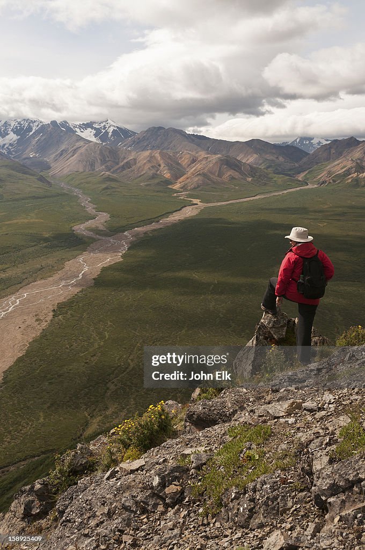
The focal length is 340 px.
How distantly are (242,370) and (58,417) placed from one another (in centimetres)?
2714

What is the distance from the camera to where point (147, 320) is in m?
62.9

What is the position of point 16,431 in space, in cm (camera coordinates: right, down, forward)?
(-1705, 1600, 3534)

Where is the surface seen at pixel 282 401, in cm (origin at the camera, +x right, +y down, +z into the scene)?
(341, 432, 1178)

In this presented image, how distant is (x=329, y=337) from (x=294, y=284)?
4671 cm

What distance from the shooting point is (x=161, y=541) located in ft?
28.5

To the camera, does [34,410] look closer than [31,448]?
No

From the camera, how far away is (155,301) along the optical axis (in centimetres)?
7250

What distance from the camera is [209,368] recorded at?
3306cm

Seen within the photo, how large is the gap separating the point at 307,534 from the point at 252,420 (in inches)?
178

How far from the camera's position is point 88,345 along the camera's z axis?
178 feet

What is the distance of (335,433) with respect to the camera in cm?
837

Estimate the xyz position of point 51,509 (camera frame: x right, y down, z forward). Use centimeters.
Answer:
(-561, 1008, 1478)

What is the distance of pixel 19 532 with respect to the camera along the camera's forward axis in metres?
14.5

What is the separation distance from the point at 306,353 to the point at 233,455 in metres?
6.35

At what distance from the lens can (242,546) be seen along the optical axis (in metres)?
7.26

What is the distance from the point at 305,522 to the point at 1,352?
181ft

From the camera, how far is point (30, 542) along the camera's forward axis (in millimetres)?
13156

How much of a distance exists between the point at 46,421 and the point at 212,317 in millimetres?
34524

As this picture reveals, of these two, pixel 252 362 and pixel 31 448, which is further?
pixel 31 448

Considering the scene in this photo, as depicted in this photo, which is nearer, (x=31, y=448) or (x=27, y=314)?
(x=31, y=448)

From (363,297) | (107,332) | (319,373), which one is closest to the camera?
(319,373)

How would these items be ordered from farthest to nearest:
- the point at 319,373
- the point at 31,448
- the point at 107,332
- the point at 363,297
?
the point at 363,297 → the point at 107,332 → the point at 31,448 → the point at 319,373
